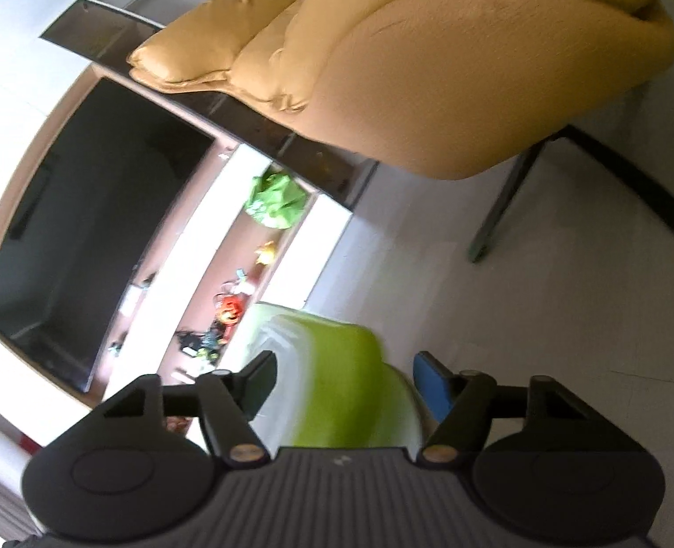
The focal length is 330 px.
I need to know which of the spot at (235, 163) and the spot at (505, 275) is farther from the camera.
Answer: The spot at (235, 163).
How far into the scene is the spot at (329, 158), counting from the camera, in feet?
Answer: Around 6.7 feet.
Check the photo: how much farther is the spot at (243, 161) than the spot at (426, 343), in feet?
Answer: Around 2.8 feet.
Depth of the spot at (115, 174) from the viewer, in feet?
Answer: Around 4.9 feet.
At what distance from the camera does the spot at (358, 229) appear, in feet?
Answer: Around 5.5 feet.
